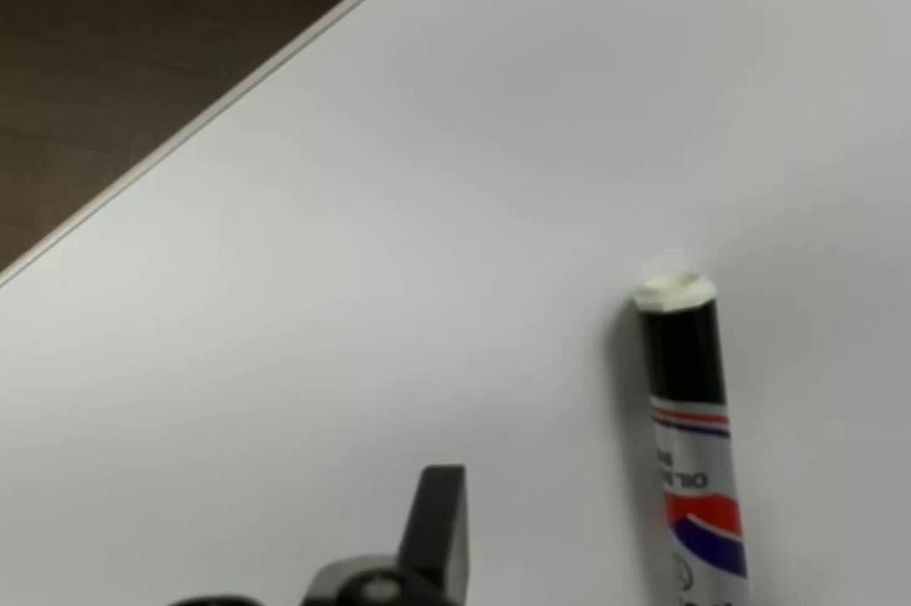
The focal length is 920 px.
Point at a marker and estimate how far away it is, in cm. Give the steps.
Pixel: (673, 299)
Opposite edges: (665, 491), (735, 483)
Apparent size = √((735 - 665)² + (491 - 483)²) = 70 px
Real size ≈ 1.5 cm
Distance from the camera = focal length · real size / apparent size = 920 · 1.5 / 70 = 19.7 cm
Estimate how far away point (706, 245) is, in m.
0.190
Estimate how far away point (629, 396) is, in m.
0.201
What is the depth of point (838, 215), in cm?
18.7
